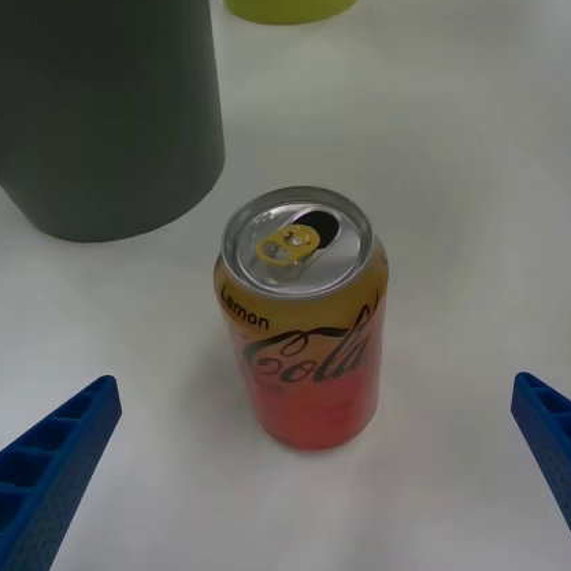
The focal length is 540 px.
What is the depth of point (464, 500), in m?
0.250
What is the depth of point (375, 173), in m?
0.406
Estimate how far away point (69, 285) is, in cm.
34.3
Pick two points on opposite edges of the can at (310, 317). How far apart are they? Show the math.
Actual size ~ 6.1 cm
Edge pixels: (233, 343), (386, 292)
Apparent size = sqrt((386 - 233)**2 + (343 - 292)**2) = 161 px
